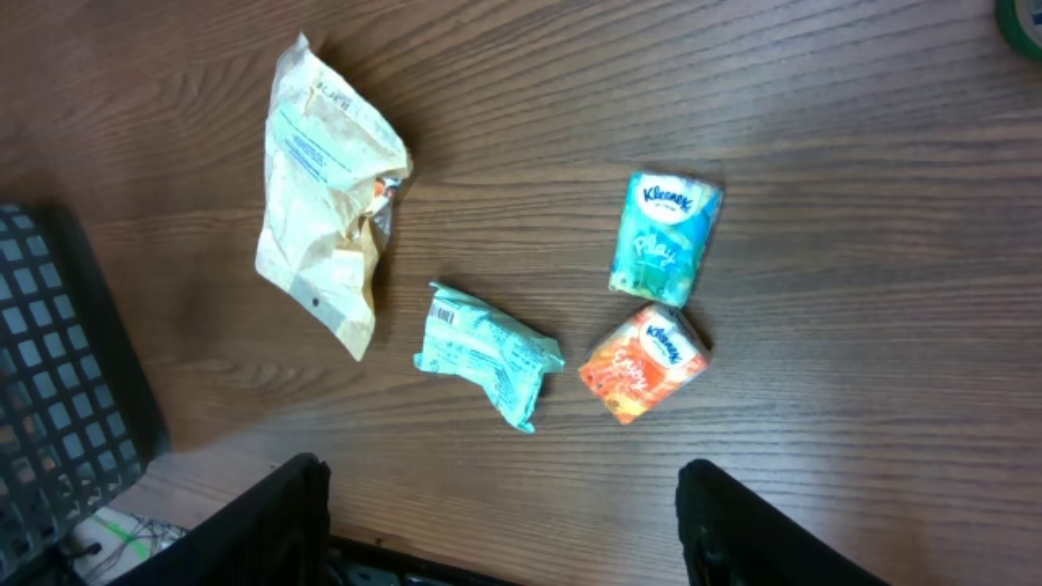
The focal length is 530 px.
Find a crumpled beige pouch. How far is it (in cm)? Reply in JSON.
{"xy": [328, 196], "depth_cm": 36.7}
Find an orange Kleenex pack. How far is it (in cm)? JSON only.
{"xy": [647, 362], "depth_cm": 33.8}
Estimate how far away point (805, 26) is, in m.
0.273
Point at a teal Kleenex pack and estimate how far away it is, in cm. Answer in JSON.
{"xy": [666, 238], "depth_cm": 30.9}
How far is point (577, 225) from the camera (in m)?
0.357
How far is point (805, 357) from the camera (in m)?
0.321
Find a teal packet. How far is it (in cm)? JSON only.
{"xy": [490, 354], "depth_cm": 39.0}
